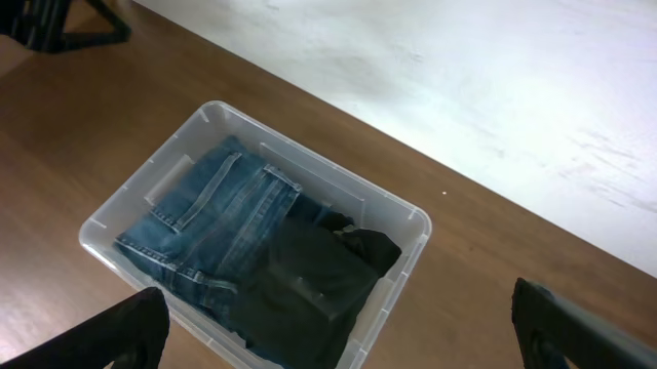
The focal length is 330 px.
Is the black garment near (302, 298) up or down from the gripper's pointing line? down
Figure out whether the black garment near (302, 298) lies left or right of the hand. left
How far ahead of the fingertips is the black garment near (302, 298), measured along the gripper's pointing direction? approx. 214 mm
